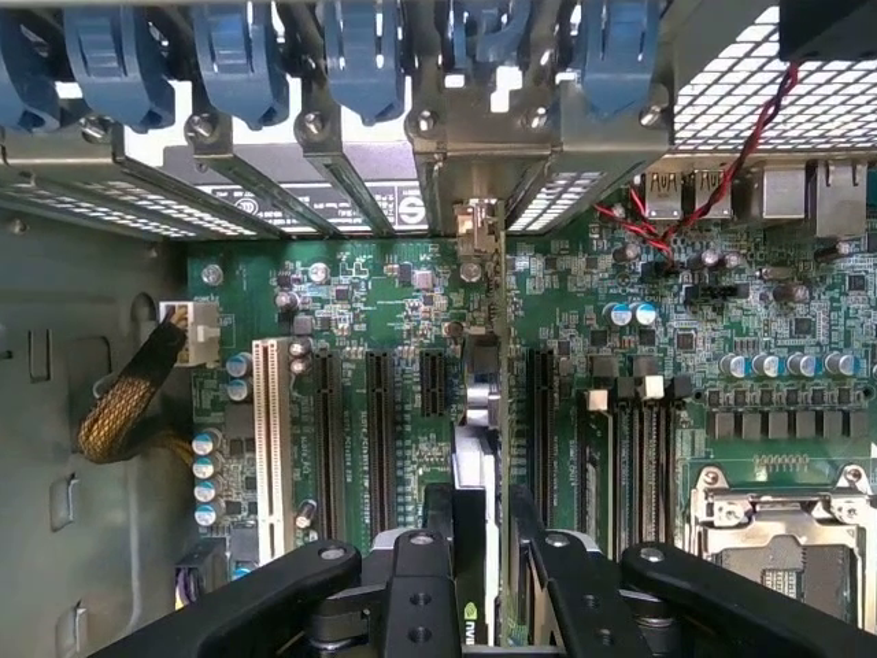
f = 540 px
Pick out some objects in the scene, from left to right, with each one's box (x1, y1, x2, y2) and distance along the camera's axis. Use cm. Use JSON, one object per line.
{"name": "blue plastic clip", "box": [0, 10, 60, 132], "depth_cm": 8.7}
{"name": "blue plastic clip", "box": [63, 5, 175, 133], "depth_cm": 8.2}
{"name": "green motherboard", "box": [189, 215, 877, 557], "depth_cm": 20.6}
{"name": "blue plastic clip", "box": [190, 3, 289, 130], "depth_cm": 8.1}
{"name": "blue plastic clip", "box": [321, 0, 404, 125], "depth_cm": 8.4}
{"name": "blue plastic clip", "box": [576, 0, 660, 119], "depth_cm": 8.2}
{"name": "metal CPU socket", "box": [685, 465, 877, 632], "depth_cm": 20.9}

